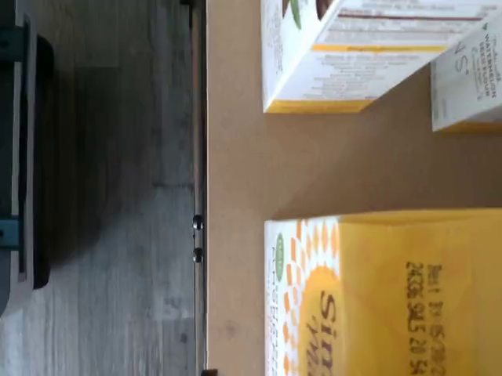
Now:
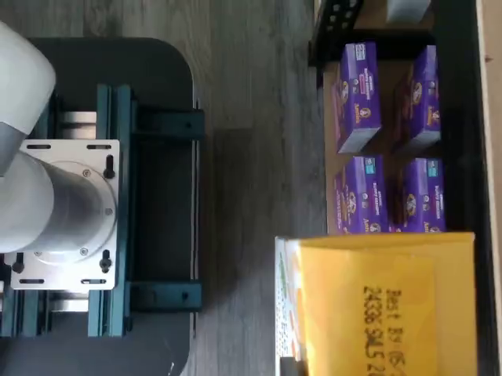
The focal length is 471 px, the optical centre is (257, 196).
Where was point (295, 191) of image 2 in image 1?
[165, 137]
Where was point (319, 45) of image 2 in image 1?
out of view
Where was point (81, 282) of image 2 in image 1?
out of view
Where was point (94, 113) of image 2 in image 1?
out of view
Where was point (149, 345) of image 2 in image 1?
out of view
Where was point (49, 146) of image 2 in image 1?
out of view
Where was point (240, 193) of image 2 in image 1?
[105, 138]
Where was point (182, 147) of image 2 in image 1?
[3, 70]
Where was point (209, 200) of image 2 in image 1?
[69, 144]
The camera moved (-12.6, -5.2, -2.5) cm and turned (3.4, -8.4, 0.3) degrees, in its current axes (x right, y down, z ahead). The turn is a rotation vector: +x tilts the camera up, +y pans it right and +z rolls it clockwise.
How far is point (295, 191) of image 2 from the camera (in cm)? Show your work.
In image 1: (165, 137)
Lens distortion: small
Corrected for the turn = (165, 137) rotated by (-3.4, 8.4, -0.3) degrees = (235, 166)
Shift in x = 235 - 295 = -60 px
Pixels from centre = 235 - 257 = -22 px
Depth = (focal length * move right - pixels from centre * move ahead) / shift = (471 * (-12.6) - (-22) * (-2.5)) / (-60) = (-5934.6 - 55) / (-60) = -5989.6 / (-60) = 99.8 cm
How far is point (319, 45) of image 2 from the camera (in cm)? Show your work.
In image 1: out of view, so can't triangulate
Depth by eye ~ 92.5 cm
